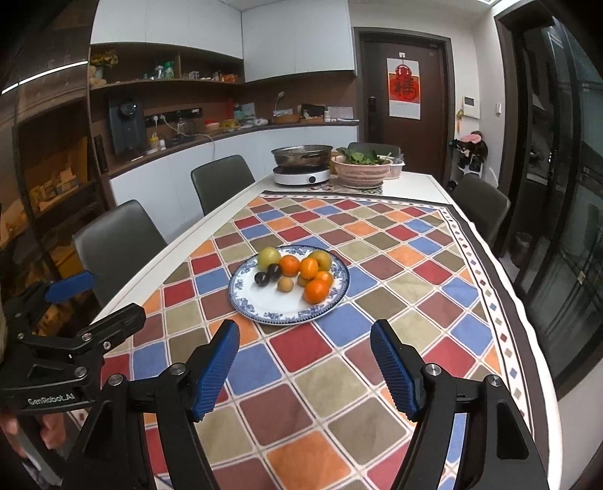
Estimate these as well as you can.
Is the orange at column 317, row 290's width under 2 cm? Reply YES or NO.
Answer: NO.
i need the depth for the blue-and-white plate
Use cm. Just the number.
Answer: 37.6
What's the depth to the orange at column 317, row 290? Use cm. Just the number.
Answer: 35.9
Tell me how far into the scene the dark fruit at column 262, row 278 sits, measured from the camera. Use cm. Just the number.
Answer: 41.1
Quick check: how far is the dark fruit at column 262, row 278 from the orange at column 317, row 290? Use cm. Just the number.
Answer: 10.8
